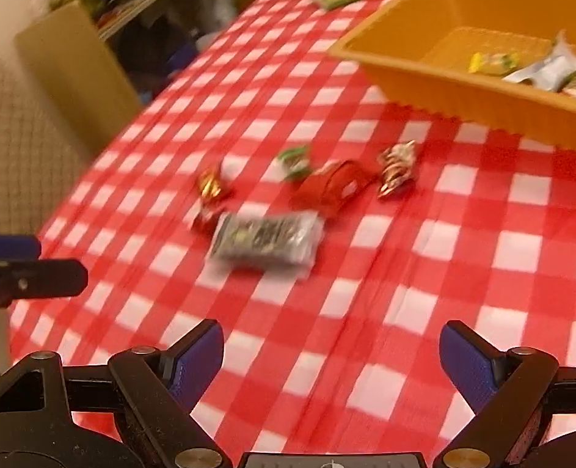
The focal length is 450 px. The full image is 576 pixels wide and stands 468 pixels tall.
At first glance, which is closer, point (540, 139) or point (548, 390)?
point (548, 390)

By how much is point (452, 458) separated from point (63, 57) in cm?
121.9

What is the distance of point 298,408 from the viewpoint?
9.94 inches

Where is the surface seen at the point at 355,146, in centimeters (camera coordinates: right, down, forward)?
(5.7, -7.5, 38.6)

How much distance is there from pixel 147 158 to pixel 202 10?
1092mm

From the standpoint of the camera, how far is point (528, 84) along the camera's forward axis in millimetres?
313

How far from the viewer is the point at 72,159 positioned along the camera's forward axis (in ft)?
3.545

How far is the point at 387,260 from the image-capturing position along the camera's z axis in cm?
29.3

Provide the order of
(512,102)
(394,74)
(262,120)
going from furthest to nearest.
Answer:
(262,120), (394,74), (512,102)

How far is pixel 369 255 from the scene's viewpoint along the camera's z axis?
304mm

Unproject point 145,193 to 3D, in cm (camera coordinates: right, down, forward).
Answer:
(-15.0, -4.2, 46.5)

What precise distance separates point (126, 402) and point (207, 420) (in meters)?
0.213

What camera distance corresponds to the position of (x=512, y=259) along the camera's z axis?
25.8 cm

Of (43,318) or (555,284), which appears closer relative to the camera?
(555,284)

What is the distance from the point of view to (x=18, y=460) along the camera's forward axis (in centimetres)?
5.3

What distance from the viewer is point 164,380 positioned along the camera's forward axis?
9.5cm

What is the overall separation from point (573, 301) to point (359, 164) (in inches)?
7.28

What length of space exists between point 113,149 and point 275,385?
42.7 centimetres

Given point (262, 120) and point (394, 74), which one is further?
point (262, 120)

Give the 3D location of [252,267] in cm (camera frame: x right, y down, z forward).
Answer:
(-2.6, 2.5, 33.6)

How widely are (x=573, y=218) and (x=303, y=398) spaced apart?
8.12 inches

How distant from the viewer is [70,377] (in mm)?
85

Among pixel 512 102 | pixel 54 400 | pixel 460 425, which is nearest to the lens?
pixel 54 400
